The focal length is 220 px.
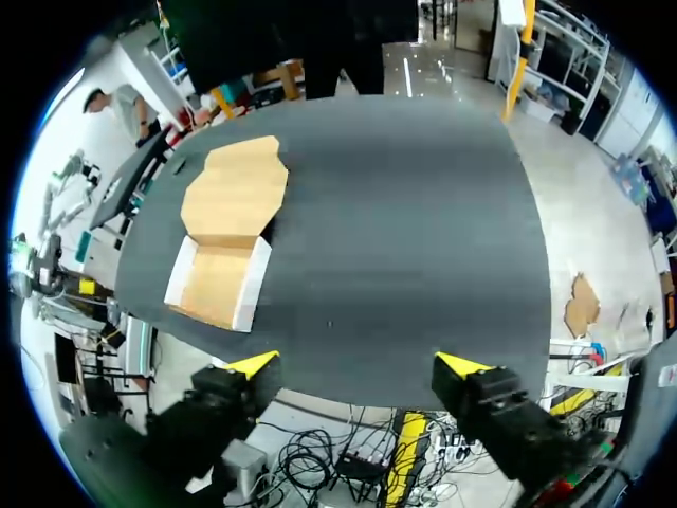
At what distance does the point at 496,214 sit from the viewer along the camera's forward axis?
31.5 centimetres

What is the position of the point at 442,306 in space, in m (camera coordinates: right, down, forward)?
(0.121, 0.048, 0.283)

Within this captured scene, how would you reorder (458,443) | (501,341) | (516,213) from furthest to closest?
(458,443)
(516,213)
(501,341)

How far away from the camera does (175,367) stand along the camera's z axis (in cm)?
108.5

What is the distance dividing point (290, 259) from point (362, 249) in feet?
0.37

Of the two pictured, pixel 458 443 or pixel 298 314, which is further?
pixel 458 443

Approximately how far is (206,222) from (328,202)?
230 millimetres

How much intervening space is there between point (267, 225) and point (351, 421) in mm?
882

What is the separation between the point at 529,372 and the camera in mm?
228

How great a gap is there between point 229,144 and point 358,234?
525 mm

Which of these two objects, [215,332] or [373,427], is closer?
[215,332]

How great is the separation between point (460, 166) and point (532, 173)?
161.3cm

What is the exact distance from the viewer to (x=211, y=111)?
1.87 metres

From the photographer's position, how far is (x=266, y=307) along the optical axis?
319mm

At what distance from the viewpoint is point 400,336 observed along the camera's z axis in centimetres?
28.0

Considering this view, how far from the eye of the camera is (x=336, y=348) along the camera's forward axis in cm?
28.6

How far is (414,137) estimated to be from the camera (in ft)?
1.30

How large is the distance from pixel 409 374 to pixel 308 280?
19.4 cm

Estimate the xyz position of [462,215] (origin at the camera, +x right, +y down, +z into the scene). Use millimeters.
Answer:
(177, -91, 323)

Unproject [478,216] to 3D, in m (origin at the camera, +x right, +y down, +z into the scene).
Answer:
(0.207, -0.091, 0.318)

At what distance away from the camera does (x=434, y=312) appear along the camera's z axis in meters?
0.28

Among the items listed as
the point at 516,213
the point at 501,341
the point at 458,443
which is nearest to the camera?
the point at 501,341

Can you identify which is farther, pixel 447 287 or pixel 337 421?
pixel 337 421
